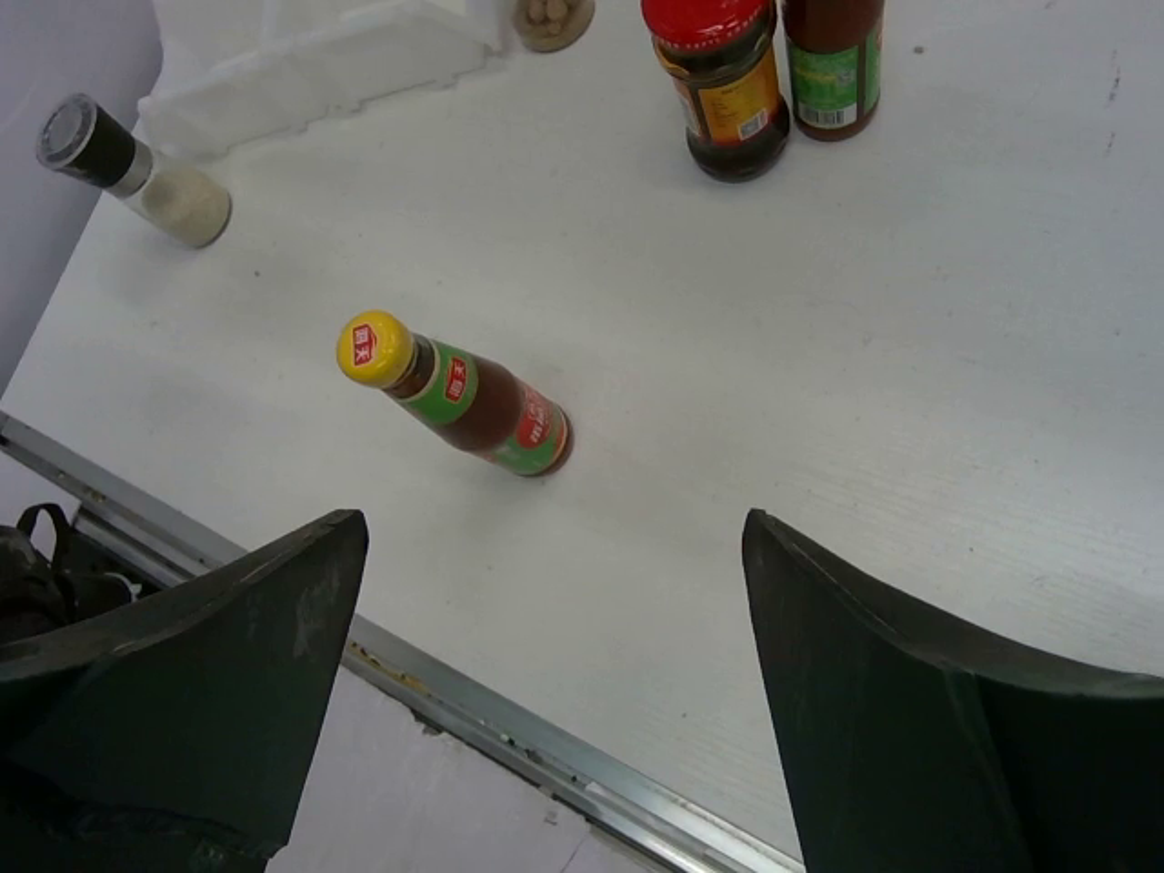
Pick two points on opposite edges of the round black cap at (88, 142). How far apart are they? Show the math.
True size ≈ 5.2 cm
Edge pixels: (69, 173), (107, 115)
Size in the image = √((107 − 69)² + (173 − 115)²) = 69 px
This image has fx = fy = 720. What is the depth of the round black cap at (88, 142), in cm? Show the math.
Depth = focal length × true size ÷ size in the image = 720 × 5.2 ÷ 69 = 54.3 cm
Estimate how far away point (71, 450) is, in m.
0.645
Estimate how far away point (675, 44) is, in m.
0.360
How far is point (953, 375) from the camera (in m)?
0.400
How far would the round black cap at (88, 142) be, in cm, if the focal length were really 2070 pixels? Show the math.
Depth = focal length × true size ÷ size in the image = 2070 × 5.2 ÷ 69 = 156.0 cm
